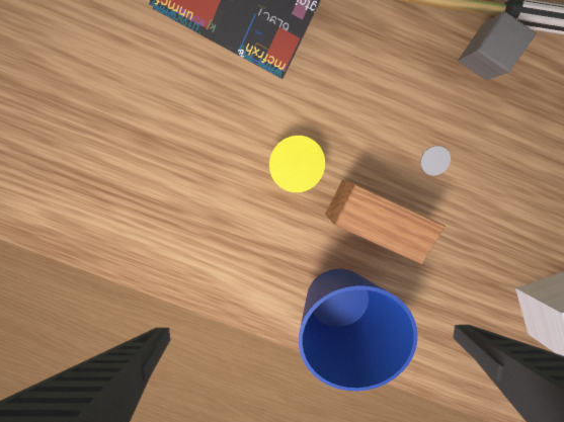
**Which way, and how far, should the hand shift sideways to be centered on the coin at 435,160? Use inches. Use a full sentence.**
Measured left/right from the fingertips, the coin at 435,160 sits 5.3 inches right.

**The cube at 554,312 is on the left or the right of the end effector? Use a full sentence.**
Compared with the jaws, the cube at 554,312 is off to the right.

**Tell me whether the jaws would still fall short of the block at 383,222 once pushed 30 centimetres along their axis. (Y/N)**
N

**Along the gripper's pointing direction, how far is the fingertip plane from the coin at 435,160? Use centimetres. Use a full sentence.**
In the pointing direction, the distance still to close between the jaws and the coin at 435,160 is 22.0 centimetres.

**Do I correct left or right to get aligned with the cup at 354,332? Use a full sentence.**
In this image, the cup at 354,332 sits on the gripper's right.

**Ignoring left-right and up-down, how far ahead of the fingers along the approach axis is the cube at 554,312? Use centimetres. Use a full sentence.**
The along-axis distance from the fingertips to the cube at 554,312 works out to 17.7 centimetres.

